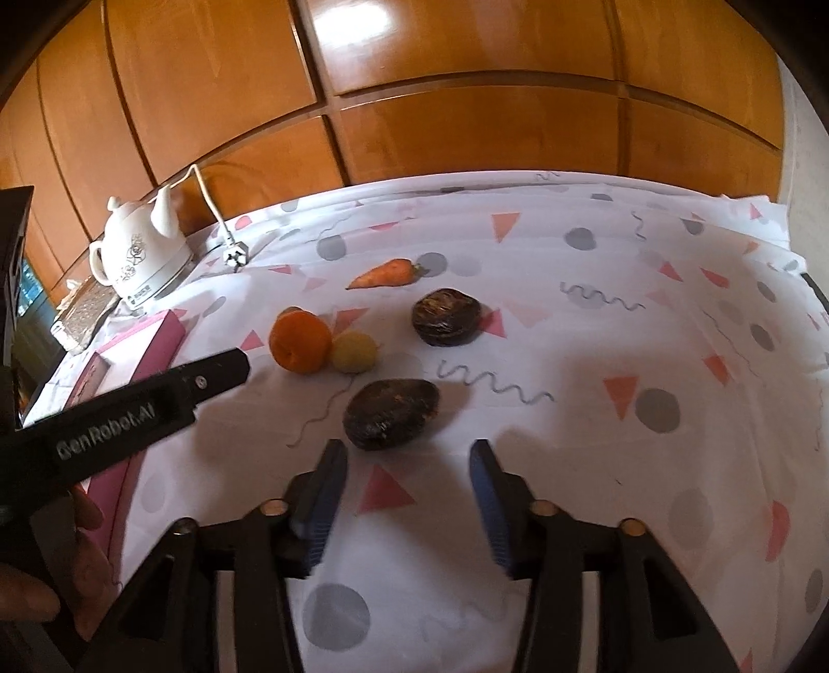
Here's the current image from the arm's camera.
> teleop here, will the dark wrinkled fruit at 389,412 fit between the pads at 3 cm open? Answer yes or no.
no
